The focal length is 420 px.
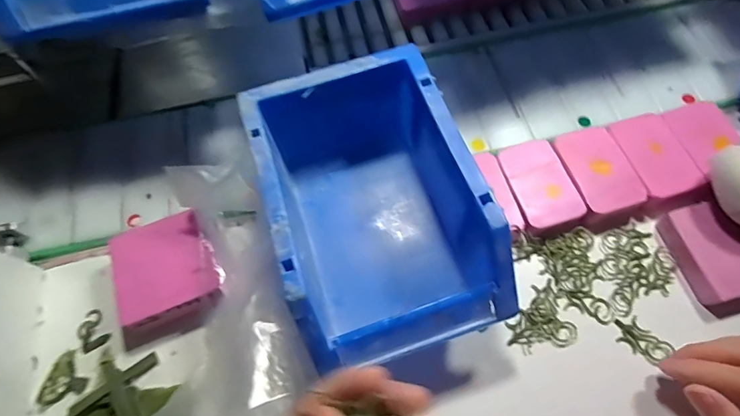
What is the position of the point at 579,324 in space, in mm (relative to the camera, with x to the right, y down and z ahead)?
(148, 82, 288)

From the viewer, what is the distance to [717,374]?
0.737ft

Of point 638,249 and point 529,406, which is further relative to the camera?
point 638,249

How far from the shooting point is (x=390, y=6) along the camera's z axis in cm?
43.8

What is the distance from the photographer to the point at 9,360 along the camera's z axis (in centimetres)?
28.6

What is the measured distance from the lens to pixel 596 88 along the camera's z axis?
36.8 centimetres

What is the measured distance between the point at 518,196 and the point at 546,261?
53 mm

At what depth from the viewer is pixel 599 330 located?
28.6 cm

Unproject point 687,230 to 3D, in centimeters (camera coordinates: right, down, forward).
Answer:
(22.8, 1.6, 29.2)

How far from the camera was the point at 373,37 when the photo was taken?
1.387 feet

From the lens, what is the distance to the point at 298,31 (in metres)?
0.429

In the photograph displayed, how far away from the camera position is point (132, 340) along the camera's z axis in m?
0.305

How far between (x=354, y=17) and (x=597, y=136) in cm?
26.6

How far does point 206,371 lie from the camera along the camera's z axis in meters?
0.285

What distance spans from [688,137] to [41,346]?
1.691ft

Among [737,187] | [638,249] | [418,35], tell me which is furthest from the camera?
[418,35]

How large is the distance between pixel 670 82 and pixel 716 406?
27.4cm

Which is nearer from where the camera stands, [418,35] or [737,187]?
[737,187]

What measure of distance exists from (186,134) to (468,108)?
0.248 m

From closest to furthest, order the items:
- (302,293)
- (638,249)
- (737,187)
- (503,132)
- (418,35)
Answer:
(302,293) → (737,187) → (638,249) → (503,132) → (418,35)

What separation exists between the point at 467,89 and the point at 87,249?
34.2cm

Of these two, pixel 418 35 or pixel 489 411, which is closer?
pixel 489 411

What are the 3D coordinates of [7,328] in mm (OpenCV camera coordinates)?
(-247, 82, 289)
